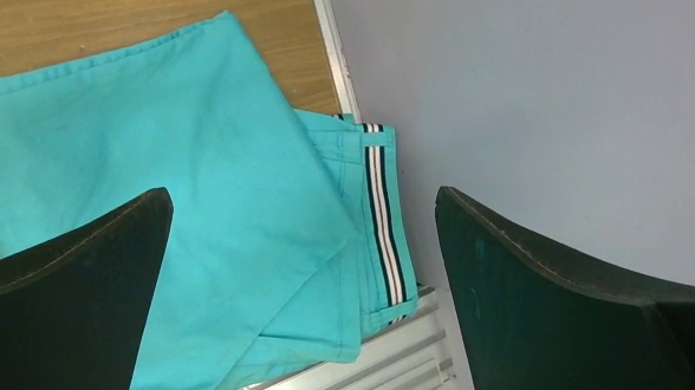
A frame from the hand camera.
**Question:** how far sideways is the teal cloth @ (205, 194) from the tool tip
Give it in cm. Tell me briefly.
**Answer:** Maybe 8.5 cm left.

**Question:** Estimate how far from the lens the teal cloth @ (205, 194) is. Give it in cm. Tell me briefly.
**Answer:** About 37.2 cm from the camera.

